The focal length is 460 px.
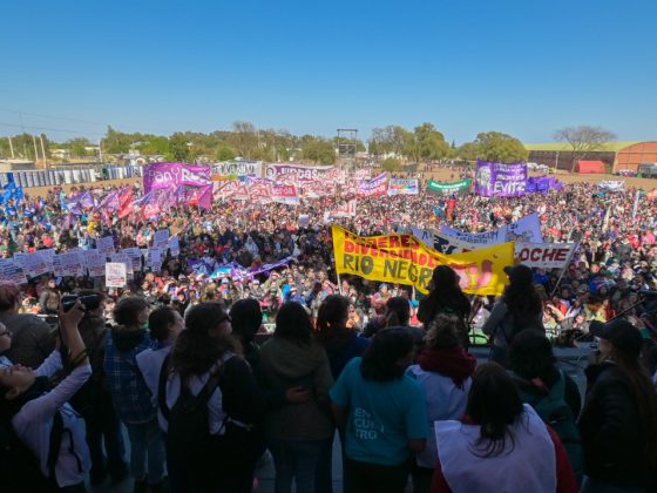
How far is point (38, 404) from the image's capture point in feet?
6.25

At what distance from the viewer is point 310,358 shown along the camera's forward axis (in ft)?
7.33

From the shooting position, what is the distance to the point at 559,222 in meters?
19.7

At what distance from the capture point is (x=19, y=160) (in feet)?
242

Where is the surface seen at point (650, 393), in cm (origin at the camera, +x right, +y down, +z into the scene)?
(134, 61, 185)

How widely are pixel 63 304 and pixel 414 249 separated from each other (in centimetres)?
568

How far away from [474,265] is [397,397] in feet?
18.4

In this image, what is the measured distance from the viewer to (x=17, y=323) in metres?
2.89

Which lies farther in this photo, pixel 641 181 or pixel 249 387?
pixel 641 181

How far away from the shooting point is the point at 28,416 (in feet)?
6.23

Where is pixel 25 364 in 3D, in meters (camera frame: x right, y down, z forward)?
(-1.80, 0.70, 2.78)

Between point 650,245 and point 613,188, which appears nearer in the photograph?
point 650,245

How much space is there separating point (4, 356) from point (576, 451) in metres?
2.88

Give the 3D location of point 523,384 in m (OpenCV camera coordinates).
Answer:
(0.81, 0.57, 1.86)

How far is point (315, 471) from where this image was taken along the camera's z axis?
98.5 inches

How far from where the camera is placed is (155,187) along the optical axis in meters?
19.2

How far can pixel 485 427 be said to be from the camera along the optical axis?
5.02 ft

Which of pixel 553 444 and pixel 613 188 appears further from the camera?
pixel 613 188

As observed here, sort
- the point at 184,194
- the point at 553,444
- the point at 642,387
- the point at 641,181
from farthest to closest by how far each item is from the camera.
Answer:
1. the point at 641,181
2. the point at 184,194
3. the point at 642,387
4. the point at 553,444

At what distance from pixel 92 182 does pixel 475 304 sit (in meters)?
51.9

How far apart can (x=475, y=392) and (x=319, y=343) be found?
0.97 meters

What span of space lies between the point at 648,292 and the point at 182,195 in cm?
1812

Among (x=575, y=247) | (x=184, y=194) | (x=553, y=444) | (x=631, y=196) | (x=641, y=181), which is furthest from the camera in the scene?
(x=641, y=181)
